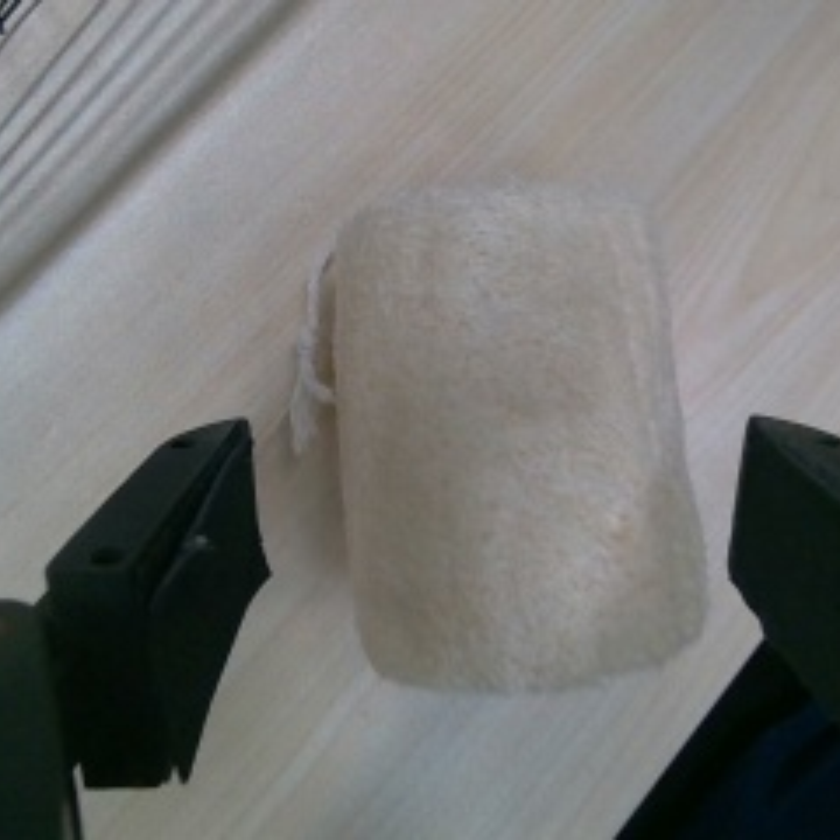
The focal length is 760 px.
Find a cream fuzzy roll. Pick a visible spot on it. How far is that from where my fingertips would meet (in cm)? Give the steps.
Where the fingertips would meet: pixel (488, 470), depth ≈ 11.4 cm
Cream fuzzy roll: pixel (523, 526), depth ≈ 11.4 cm
Ahead = object depth − fingertip depth = 11.4 − 11.4 = 0.0 cm
Right of the fingertips ≈ 0.5 cm
Down from the fingertips ≈ 0.8 cm
Distance = √(ahead² + right² + down²) = √(0.0² + 0.5² + 0.8²) = 0.9 cm
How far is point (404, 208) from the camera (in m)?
0.115
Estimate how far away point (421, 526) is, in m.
0.117
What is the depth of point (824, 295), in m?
0.203
